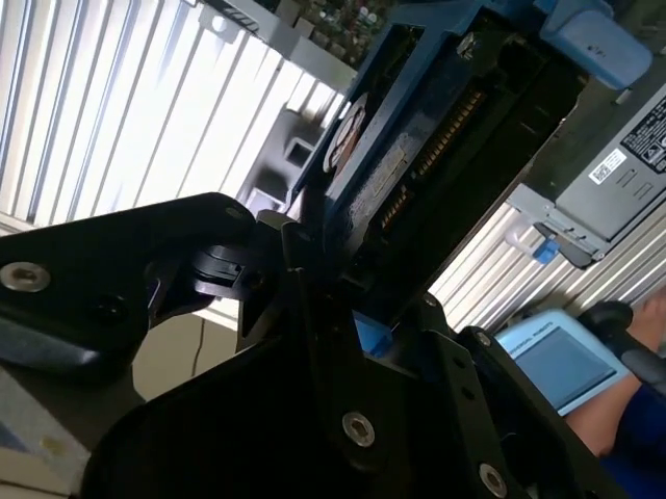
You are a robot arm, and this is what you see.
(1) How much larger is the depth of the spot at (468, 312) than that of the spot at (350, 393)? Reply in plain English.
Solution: 51.0 centimetres.
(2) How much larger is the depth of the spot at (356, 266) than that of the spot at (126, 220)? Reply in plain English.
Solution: 2.4 centimetres.
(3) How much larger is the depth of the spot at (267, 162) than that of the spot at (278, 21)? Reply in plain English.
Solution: 20.0 centimetres.
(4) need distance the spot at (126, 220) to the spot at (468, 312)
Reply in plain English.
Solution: My estimate is 55.8 centimetres.
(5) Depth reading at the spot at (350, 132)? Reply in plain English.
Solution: Somewhere near 16.7 centimetres.
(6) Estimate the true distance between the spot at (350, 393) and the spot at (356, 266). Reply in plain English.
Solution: ~4.5 centimetres
